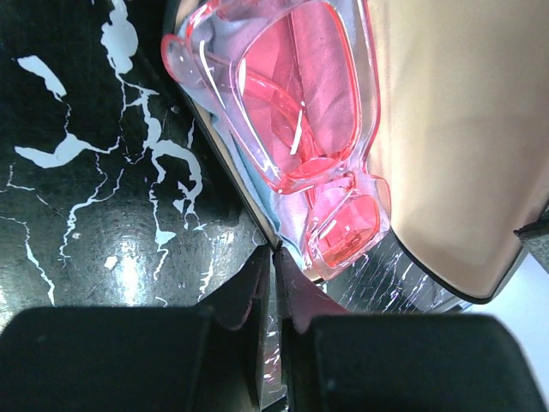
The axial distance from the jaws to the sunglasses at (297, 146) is 0.9 centimeters.
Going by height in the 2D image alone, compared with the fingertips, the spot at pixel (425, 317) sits lower.
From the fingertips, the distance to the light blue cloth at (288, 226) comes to 2.1 centimeters.
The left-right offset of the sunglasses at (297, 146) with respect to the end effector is 0.9 centimeters to the right.
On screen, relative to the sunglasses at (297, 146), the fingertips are lower.
